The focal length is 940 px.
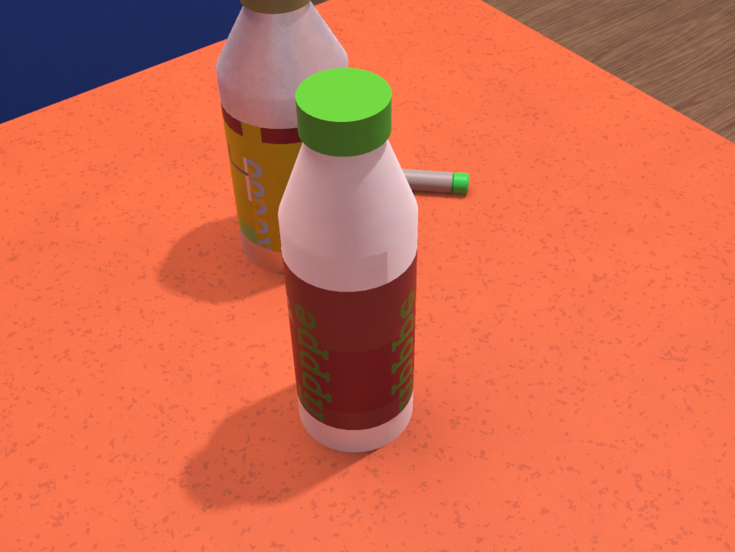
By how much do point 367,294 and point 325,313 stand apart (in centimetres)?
1.8

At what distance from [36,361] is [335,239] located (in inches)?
7.36

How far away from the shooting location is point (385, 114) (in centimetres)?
28.8

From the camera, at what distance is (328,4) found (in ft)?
2.130

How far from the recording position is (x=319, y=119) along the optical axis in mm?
283

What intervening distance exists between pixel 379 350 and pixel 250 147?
0.119 m

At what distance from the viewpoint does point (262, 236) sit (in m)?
0.445

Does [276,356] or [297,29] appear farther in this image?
[276,356]

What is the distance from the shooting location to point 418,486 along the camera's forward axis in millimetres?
371

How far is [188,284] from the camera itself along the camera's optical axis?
1.490 feet

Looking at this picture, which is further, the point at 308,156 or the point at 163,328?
the point at 163,328

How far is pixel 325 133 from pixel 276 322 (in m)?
0.167

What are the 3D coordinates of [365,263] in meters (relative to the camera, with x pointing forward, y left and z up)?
(0.310, 0.001, 0.004)

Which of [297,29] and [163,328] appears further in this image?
[163,328]

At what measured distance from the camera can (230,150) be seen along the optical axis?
0.425m

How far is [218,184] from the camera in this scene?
509 millimetres

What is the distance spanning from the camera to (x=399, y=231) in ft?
1.022

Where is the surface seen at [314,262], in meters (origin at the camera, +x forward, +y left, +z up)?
(0.312, 0.018, 0.004)

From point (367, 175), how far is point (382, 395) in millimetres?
101

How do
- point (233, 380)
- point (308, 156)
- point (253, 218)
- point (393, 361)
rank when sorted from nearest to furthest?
point (308, 156) < point (393, 361) < point (233, 380) < point (253, 218)

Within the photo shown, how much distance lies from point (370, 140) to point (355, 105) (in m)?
0.012

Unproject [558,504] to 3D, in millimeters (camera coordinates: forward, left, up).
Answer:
(364, -74, -88)

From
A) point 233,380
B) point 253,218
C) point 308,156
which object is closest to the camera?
point 308,156
